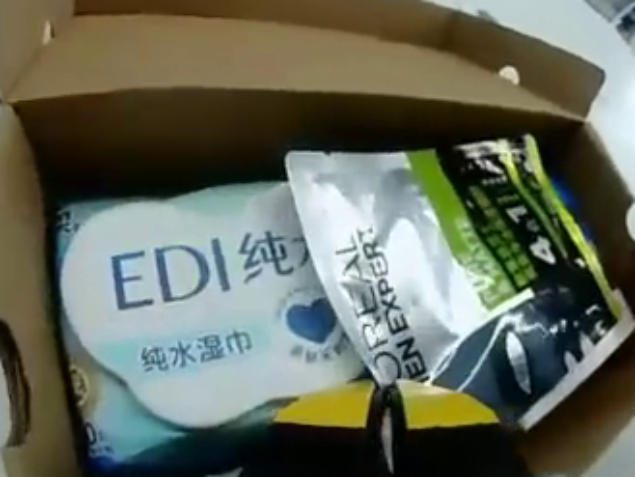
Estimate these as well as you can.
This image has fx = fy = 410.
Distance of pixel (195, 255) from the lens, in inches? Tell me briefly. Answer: The depth of pixel (195, 255) is 4.8in.
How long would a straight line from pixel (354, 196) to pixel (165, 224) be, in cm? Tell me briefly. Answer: Measured point to point, pixel (354, 196) and pixel (165, 224) are 6.5cm apart.
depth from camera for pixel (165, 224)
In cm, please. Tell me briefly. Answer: From where the picture was taken, pixel (165, 224) is about 12.4cm away.
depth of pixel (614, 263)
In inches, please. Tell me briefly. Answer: Pixel (614, 263) has a depth from the camera of 7.9in.
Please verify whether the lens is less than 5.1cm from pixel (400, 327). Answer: No
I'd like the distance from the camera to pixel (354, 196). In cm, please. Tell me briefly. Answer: From the viewpoint of this photo, pixel (354, 196) is 14.2cm away.
